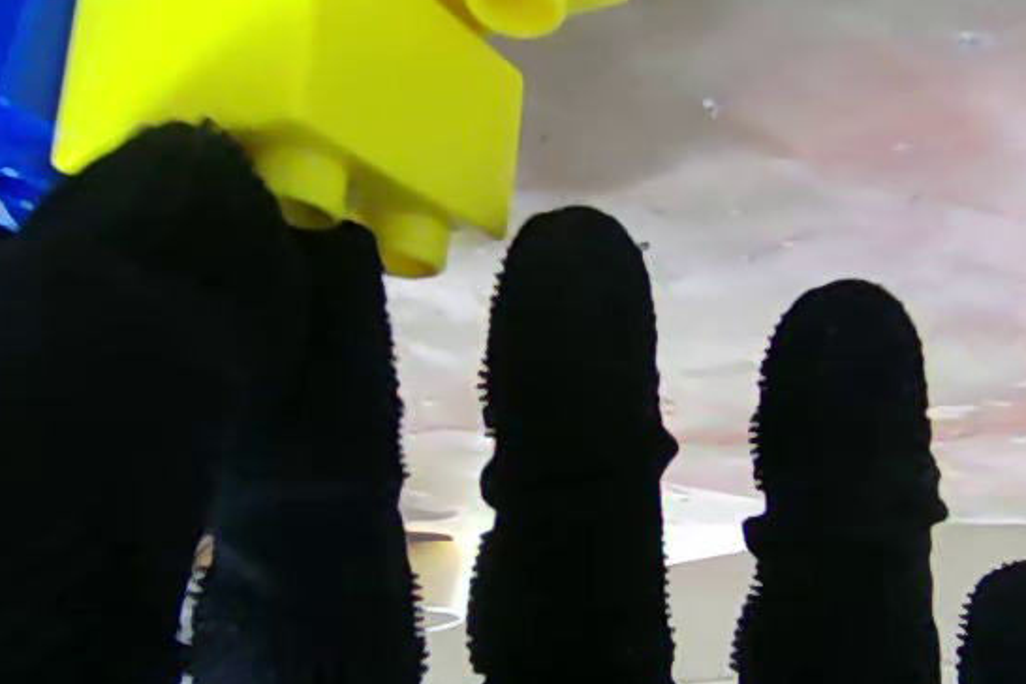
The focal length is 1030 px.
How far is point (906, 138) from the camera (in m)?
0.156
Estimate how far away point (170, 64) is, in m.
0.096
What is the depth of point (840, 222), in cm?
18.4
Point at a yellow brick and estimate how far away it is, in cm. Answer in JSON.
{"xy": [267, 34], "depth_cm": 9.1}
